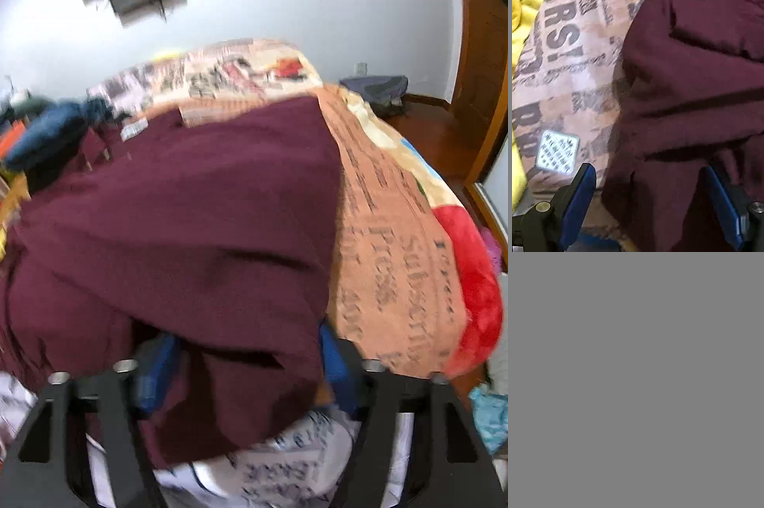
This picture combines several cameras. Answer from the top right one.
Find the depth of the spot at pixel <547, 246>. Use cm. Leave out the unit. 5.5
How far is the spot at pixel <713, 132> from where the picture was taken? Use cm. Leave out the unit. 10.3
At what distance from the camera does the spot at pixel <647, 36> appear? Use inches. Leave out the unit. 4.9
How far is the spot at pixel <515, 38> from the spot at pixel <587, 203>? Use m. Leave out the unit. 0.178
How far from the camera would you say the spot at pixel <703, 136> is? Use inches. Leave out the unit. 4.1
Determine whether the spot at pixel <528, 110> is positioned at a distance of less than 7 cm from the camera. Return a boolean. false
